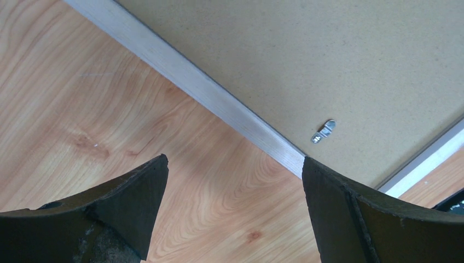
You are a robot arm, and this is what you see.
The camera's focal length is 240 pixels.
Input: If the white strip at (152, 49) were slid left in the camera's view with the gripper held still, would the two get closer?
Output: no
Input: Which image half, left or right, should the arm drop a lid in so it is on the other side from the white strip?
Output: right
